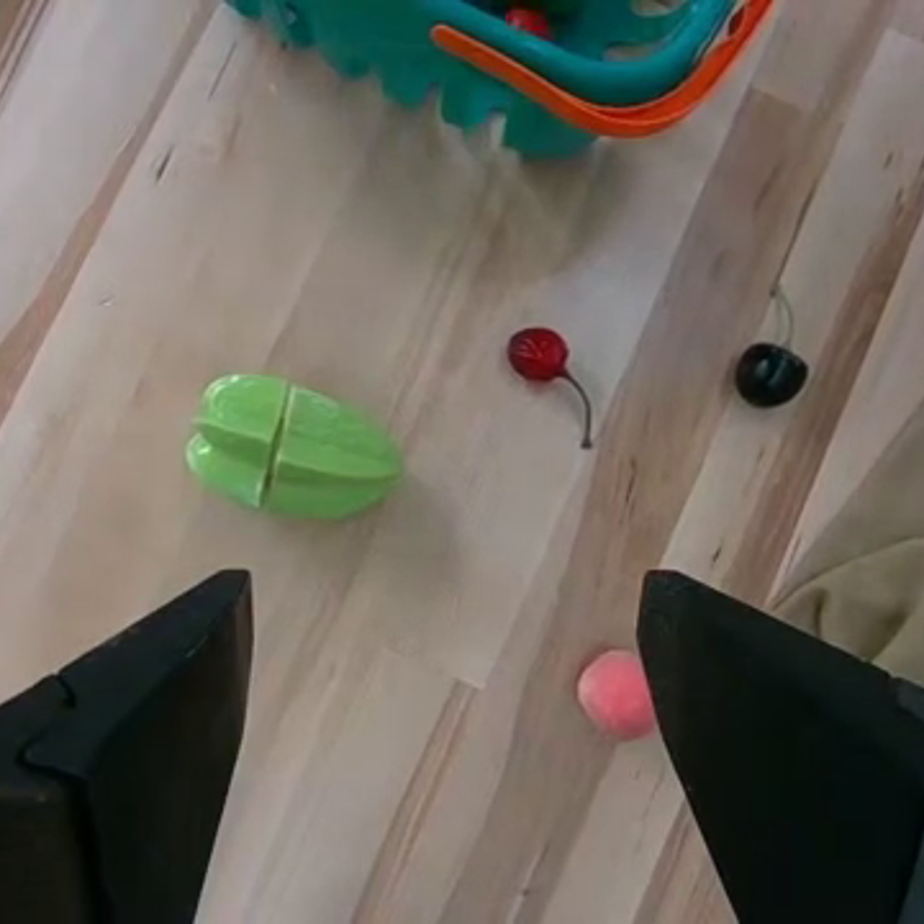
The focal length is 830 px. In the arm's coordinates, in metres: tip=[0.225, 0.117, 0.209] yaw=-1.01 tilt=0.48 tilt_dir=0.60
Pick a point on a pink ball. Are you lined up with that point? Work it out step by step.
Pink ball: pixel (614, 691)
Where the gripper would land: (430, 591)
Offset right in the picture ≈ 0.066 m
Offset up in the picture ≈ -0.037 m
Picture right, in the arm's axes = (cos(yaw), sin(yaw)) = (cos(-1.01), sin(-1.01)) = (0.532, -0.847)
Picture up, in the arm's axes = (-sin(yaw), cos(yaw)) = (0.847, 0.532)
Move = offset right × picture right + offset up × picture up = 0.066 × (0.532, -0.847) + (-0.037) × (0.847, 0.532) = (0.004, -0.076) m
Goal = tip + move = (0.225, 0.117) + (0.004, -0.076) = (0.229, 0.041) m
Length of the move = √(0.004² + (-0.076)²) = 0.076 m
Lined up (within 0.02 m)? 0.076 ≥ 0.02, so no
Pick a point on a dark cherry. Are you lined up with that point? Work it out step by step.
Dark cherry: pixel (773, 373)
Where the gripper would land: (430, 591)
Offset right in the picture ≈ 0.133 m
Offset up in the picture ≈ 0.082 m
Picture right, in the arm's axes = (cos(yaw), sin(yaw)) = (cos(-1.01), sin(-1.01)) = (0.532, -0.847)
Picture up, in the arm's axes = (-sin(yaw), cos(yaw)) = (0.847, 0.532)
Move = offset right × picture right + offset up × picture up = 0.133 × (0.532, -0.847) + 0.082 × (0.847, 0.532) = (0.140, -0.069) m
Goal = tip + move = (0.225, 0.117) + (0.140, -0.069) = (0.365, 0.048) m
Length of the move = √(0.140² + (-0.069)²) = 0.156 m
Lined up (within 0.02 m)? 0.156 ≥ 0.02, so no
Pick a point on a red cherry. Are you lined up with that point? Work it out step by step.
Red cherry: pixel (540, 350)
Where the gripper would land: (430, 591)
Offset right in the picture ≈ 0.043 m
Offset up in the picture ≈ 0.093 m
Picture right, in the arm's axes = (cos(yaw), sin(yaw)) = (cos(-1.01), sin(-1.01)) = (0.532, -0.847)
Picture up, in the arm's axes = (-sin(yaw), cos(yaw)) = (0.847, 0.532)
Move = offset right × picture right + offset up × picture up = 0.043 × (0.532, -0.847) + 0.093 × (0.847, 0.532) = (0.102, 0.013) m
Goal = tip + move = (0.225, 0.117) + (0.102, 0.013) = (0.327, 0.130) m
Length of the move = √(0.102² + 0.013²) = 0.103 m
Lined up (within 0.02 m)? 0.103 ≥ 0.02, so no
